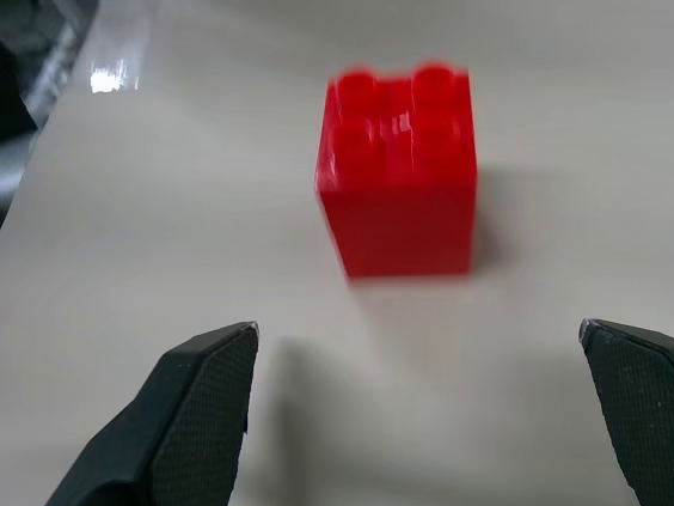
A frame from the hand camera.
Let's figure out how wide the red cube is.
Answer:
30mm
What's the span of the red cube along its longest direction?
Answer:
43mm
